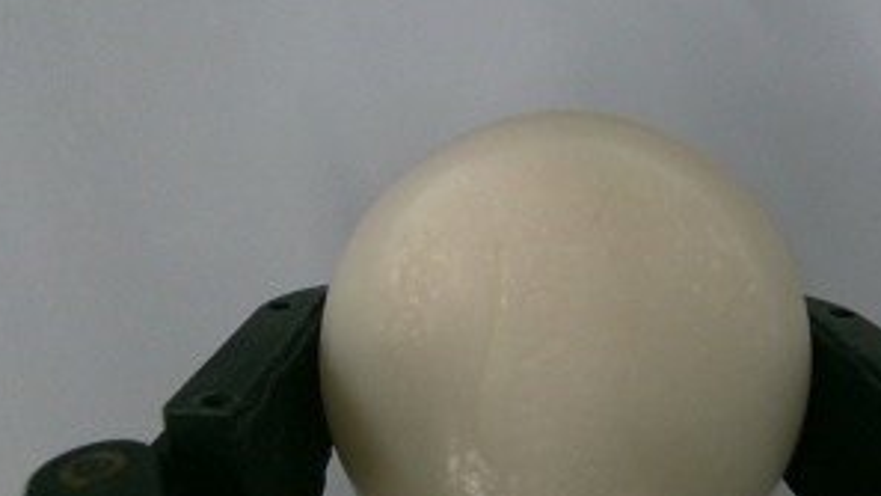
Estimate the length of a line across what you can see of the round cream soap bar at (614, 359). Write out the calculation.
True size ~ 6.0 cm
Endpoints: (321, 359), (808, 359)
Size in pixels = 808 - 321 = 487 px
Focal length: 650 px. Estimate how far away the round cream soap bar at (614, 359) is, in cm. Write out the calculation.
Distance from the camera = focal length * true size / size in pixels = 650 * 6.0 / 487 = 8.0 cm
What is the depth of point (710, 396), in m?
0.075
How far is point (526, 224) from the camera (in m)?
0.075
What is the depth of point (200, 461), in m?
0.066
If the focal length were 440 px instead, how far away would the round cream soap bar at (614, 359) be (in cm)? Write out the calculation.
Distance from the camera = focal length * true size / size in pixels = 440 * 6.0 / 487 = 5.4 cm
